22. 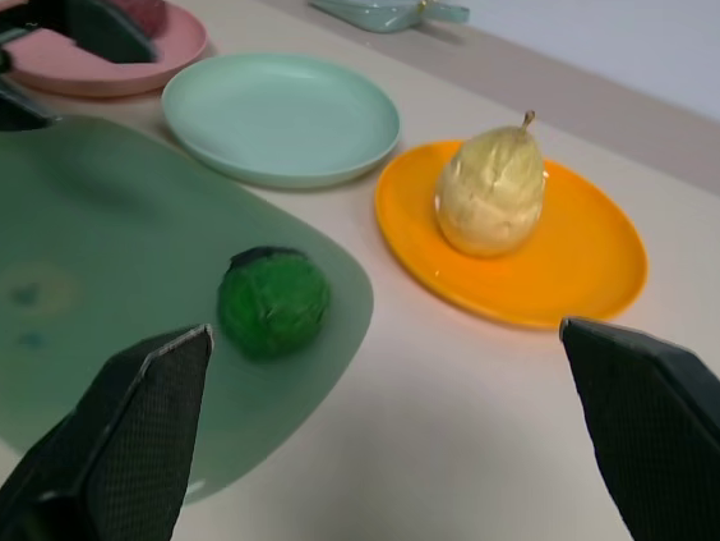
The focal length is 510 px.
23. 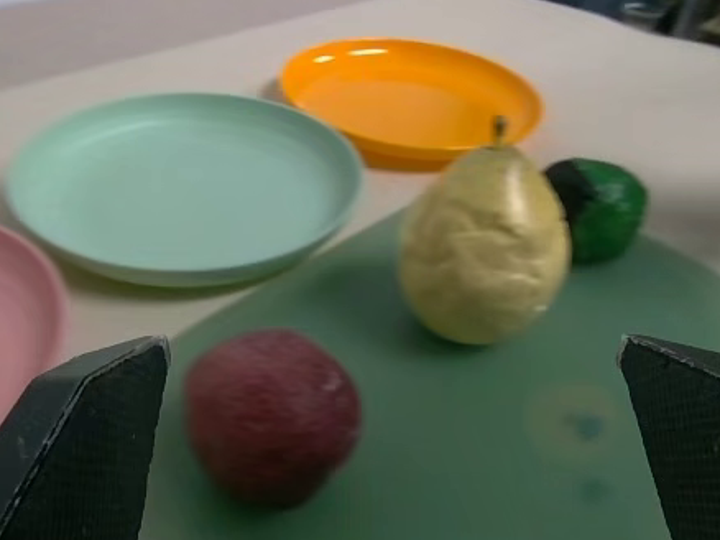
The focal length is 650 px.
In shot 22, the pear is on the right.
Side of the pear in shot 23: right.
